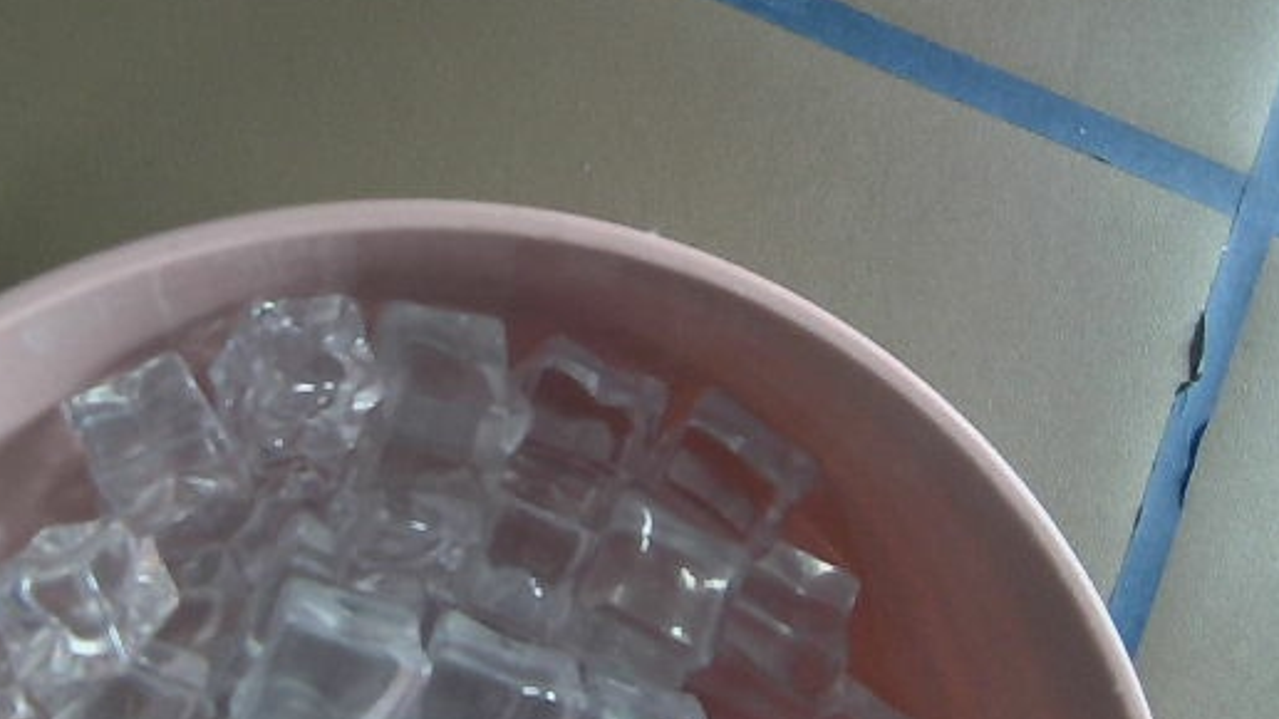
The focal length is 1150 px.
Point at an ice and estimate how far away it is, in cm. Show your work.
Pixel: (162, 457)
Opposite edges: (122, 376), (187, 512)
Span in the image = √((187 - 122)² + (512 - 376)²) = 151 px
Physical span ≈ 2.3 cm
Depth = focal length × physical span / span in the image = 1150 × 2.3 / 151 = 17.5 cm
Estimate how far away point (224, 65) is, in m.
0.224
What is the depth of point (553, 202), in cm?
23.4
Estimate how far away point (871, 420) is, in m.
0.159
